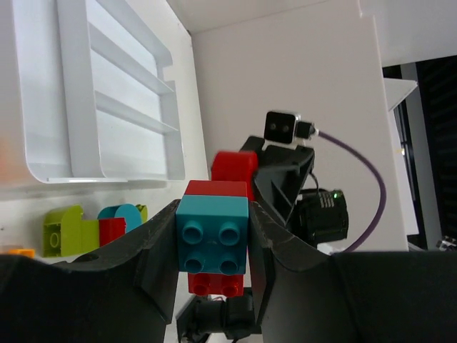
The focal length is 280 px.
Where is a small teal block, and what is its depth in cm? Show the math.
Position in the image: (211, 221)
Endpoints: (210, 272), (212, 196)
Size in the image = √((212 − 210)² + (272 − 196)²) = 76 px
Actual size ≈ 3.5 cm
Distance from the camera = focal length × actual size / size in the image = 280 × 3.5 / 76 = 12.9 cm
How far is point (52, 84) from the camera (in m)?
0.293
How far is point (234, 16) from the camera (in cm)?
83.9
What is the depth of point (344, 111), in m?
0.814
